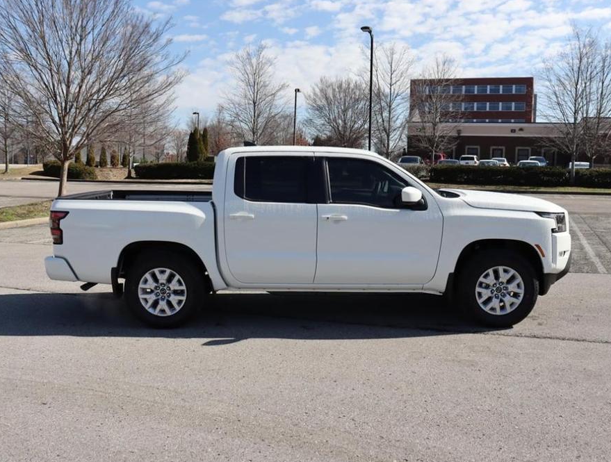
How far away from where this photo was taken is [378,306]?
6961mm

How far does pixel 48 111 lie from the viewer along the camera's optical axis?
52.9 ft

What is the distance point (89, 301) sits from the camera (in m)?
7.25

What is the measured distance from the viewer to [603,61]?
30581 mm

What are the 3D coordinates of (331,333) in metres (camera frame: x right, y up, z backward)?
(0.26, -1.03, -5.88)

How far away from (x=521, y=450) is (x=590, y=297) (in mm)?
4674

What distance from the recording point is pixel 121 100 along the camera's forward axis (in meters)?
16.8

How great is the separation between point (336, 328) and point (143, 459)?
2949 millimetres

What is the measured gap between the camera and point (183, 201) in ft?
20.6

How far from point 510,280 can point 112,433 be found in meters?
4.04

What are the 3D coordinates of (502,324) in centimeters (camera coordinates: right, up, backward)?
(201, -95, -594)

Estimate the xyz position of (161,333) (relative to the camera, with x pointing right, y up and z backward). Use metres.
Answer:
(-1.45, -1.03, -5.86)

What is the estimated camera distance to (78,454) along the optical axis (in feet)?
11.3

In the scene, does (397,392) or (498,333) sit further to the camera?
(498,333)

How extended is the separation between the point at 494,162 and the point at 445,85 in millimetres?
10394

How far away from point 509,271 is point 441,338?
0.99 m

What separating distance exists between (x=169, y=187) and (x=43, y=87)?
1586 centimetres

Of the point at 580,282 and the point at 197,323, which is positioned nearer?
the point at 197,323

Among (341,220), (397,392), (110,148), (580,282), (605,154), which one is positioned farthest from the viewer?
(605,154)

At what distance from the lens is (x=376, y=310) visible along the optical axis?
22.1 ft

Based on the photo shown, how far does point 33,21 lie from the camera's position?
49.8 feet

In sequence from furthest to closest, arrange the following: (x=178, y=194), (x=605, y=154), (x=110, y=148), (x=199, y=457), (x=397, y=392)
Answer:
(x=605, y=154) → (x=110, y=148) → (x=178, y=194) → (x=397, y=392) → (x=199, y=457)

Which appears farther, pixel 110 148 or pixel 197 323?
pixel 110 148
